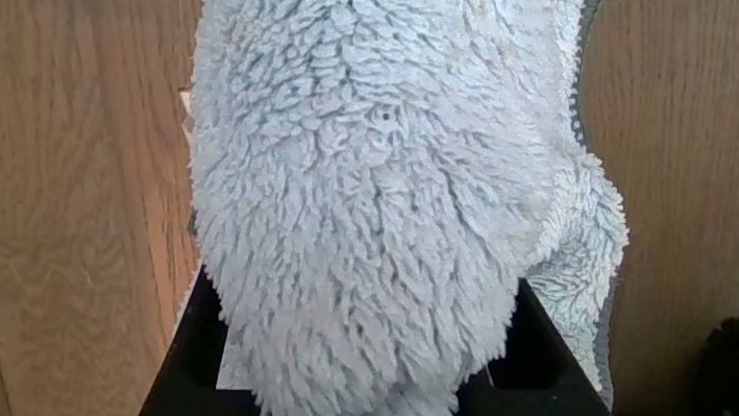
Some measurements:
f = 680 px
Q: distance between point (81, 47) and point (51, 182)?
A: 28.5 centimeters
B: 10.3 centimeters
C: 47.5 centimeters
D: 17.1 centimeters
B
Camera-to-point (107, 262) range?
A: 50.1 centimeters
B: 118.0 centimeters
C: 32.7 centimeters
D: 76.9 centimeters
A
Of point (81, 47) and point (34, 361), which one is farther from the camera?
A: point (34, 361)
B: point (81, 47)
A
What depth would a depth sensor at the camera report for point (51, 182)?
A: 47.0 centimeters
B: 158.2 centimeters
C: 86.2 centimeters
A
